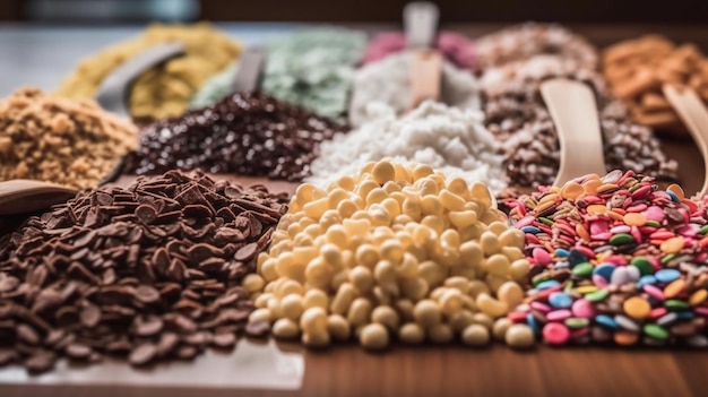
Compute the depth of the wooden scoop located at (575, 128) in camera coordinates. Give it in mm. About 739mm.
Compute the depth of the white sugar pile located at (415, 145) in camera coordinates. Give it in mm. About 708mm.
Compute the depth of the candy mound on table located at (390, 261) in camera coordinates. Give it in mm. About 578mm.
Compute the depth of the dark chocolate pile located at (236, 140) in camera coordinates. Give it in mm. About 749mm.
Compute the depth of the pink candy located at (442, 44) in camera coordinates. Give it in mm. About 926mm.
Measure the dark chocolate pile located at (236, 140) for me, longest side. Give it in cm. Estimated 13.1cm.
